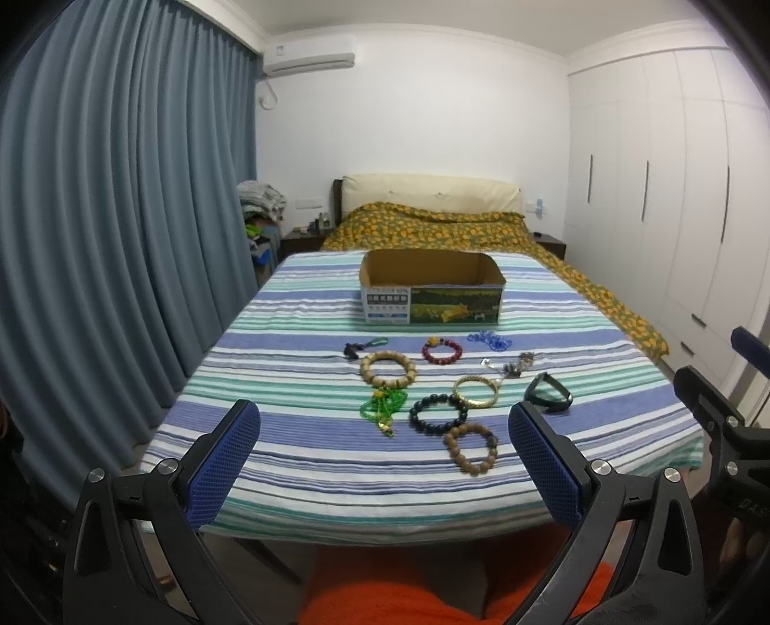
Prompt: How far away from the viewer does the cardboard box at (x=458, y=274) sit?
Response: I'd say 28.7 inches.

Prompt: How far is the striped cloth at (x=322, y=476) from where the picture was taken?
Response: I'd say 11.4 inches.

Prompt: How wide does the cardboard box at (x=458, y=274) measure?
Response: Maybe 10.8 inches.

